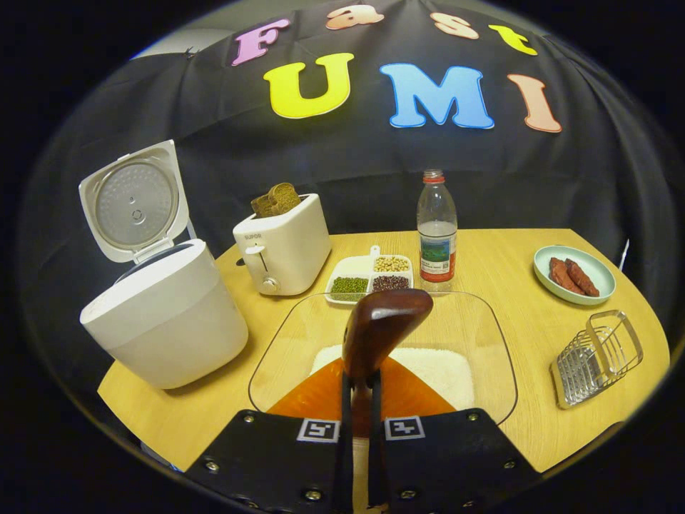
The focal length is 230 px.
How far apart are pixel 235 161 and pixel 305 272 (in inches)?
24.52

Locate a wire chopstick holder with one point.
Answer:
(596, 357)

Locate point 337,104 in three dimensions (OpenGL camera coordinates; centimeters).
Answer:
(-2.6, 55.7, -58.6)

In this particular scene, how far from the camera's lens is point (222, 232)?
884mm

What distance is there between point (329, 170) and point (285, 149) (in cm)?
18.2

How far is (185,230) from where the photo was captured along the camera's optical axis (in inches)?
33.80

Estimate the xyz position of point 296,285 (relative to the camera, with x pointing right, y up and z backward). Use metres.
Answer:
(-0.087, -0.059, -0.423)

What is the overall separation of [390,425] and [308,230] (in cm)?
41.7

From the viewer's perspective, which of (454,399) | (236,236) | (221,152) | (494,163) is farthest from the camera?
(221,152)

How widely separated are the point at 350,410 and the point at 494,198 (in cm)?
79.0

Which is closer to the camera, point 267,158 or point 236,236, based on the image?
point 236,236

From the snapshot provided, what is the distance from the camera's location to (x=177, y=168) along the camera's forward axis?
13.83 inches

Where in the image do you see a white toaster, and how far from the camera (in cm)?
(282,246), 38.0 cm

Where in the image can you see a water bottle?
(437, 232)

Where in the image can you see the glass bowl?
[496,357]

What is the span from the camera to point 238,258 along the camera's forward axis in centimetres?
67.3

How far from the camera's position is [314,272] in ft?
1.535

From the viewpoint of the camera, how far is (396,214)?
747 mm

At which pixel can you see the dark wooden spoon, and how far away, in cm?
(382, 328), 7.8 cm

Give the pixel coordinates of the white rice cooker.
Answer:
(165,321)

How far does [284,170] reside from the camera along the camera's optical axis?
2.417 feet

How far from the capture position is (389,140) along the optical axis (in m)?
0.624

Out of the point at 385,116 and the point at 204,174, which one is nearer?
the point at 385,116
